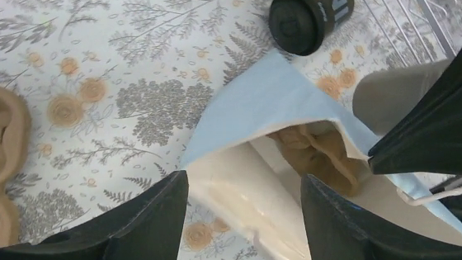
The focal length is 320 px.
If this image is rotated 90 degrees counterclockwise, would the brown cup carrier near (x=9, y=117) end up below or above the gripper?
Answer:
Below.
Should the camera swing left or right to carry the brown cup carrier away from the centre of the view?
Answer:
Right.
